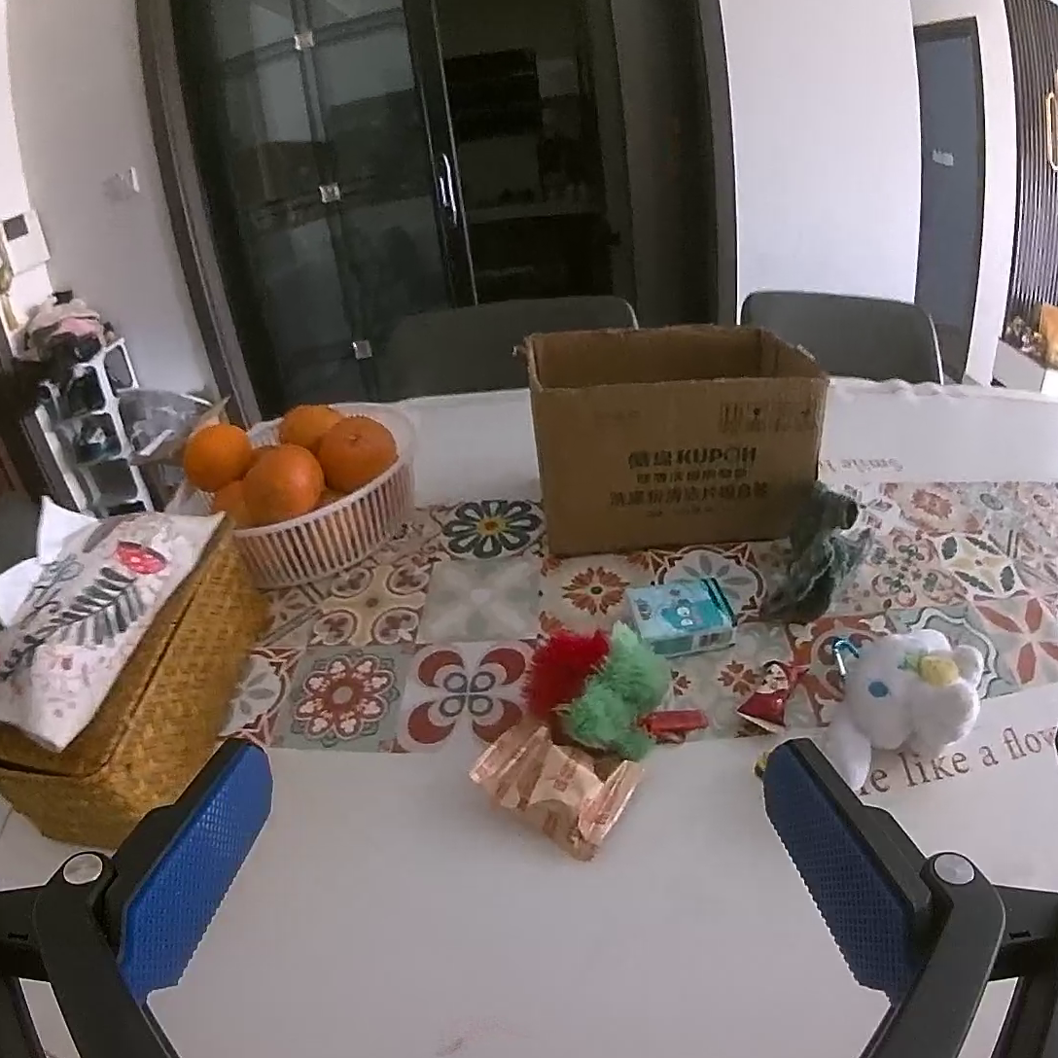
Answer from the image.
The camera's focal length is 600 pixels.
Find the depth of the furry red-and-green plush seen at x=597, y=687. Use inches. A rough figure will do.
Approximately 13 inches.
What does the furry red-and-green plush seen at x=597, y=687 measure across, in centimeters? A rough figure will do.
That'd be about 8 centimeters.
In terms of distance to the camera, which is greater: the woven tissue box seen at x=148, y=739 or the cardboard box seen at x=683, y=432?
It would be the cardboard box.
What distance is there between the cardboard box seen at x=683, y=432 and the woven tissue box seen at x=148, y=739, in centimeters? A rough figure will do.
Around 43 centimeters.
